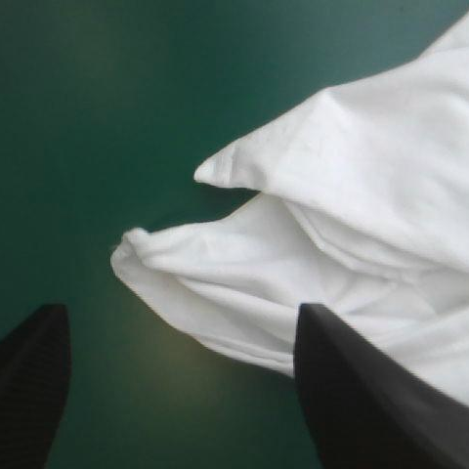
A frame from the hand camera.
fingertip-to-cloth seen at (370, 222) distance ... 11.2 cm.
